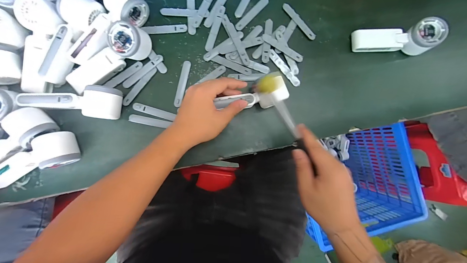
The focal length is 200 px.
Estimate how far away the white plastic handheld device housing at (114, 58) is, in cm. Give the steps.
Opposite edges: (138, 28), (81, 94)
True size ≈ 15.8 cm
Size in pixels = √((138 − 81)² + (94 − 28)²) = 87 px
Depth = focal length × true size ÷ size in pixels = 200 × 15.8 ÷ 87 = 36.3 cm
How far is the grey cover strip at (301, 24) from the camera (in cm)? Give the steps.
Opposite edges: (283, 3), (315, 39)
True size ≈ 10.1 cm
Size in pixels = √((315 − 283)² + (39 − 3)²) = 48 px
Depth = focal length × true size ÷ size in pixels = 200 × 10.1 ÷ 48 = 42.1 cm
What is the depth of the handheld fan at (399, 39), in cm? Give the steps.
Opposite edges: (351, 49), (448, 31)
True size ≈ 20.2 cm
Size in pixels = √((448 − 351)² + (49 − 31)²) = 99 px
Depth = focal length × true size ÷ size in pixels = 200 × 20.2 ÷ 99 = 40.8 cm
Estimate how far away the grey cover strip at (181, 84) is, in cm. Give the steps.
Opposite edges: (188, 60), (176, 107)
True size ≈ 9.8 cm
Size in pixels = √((188 − 176)² + (107 − 60)²) = 49 px
Depth = focal length × true size ÷ size in pixels = 200 × 9.8 ÷ 49 = 40.0 cm
